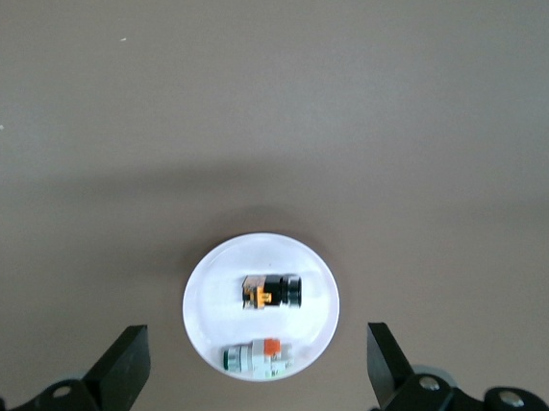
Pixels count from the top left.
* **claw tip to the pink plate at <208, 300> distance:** 29.9 centimeters
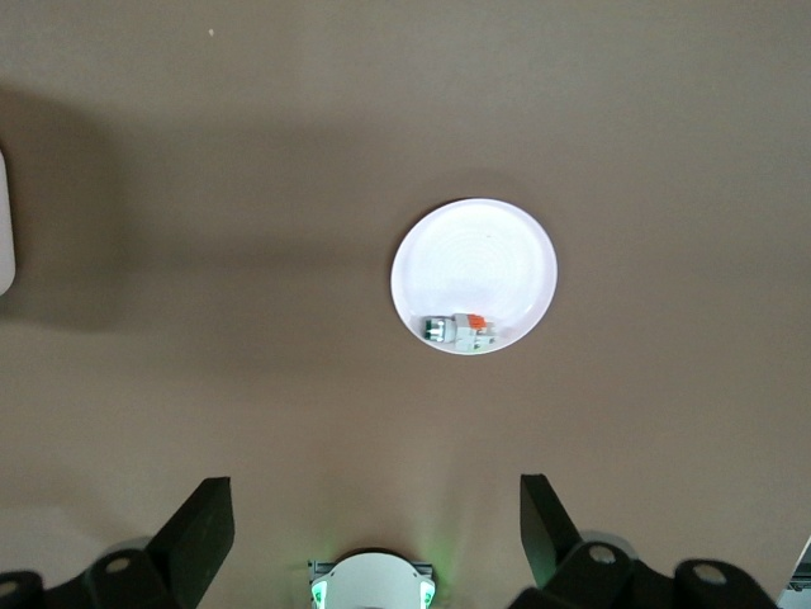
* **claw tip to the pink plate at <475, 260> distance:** 41.3 centimeters
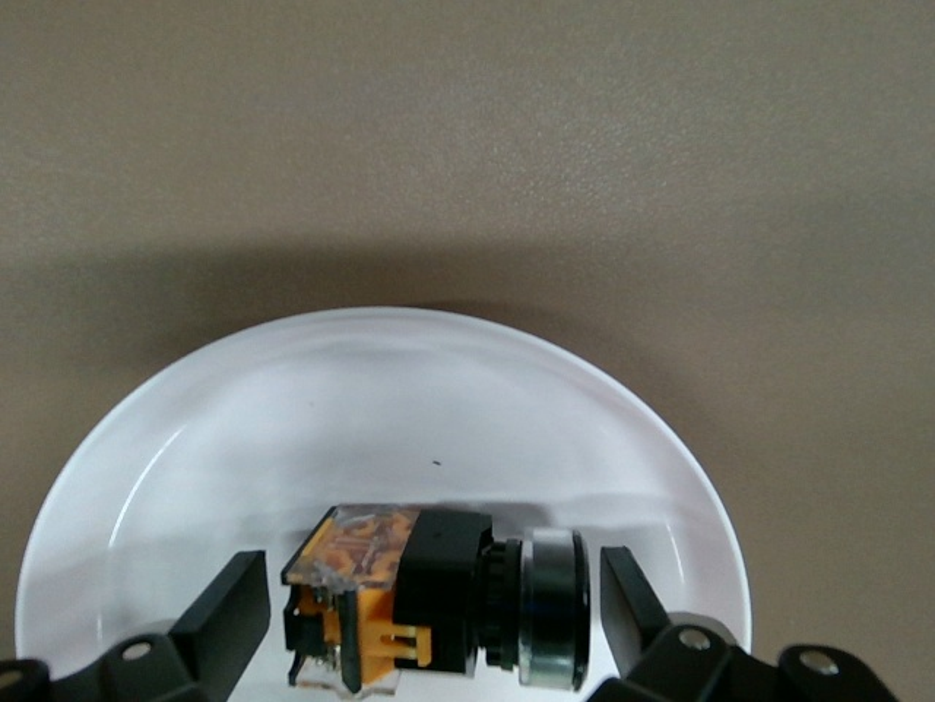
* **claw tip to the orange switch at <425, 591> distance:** 4.4 centimeters
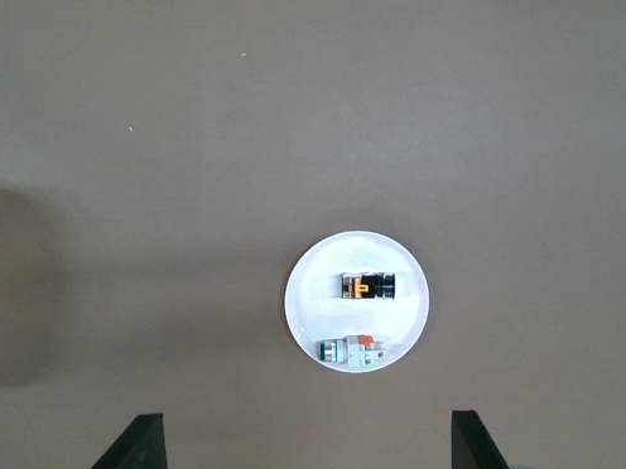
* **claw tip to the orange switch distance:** 43.9 centimeters
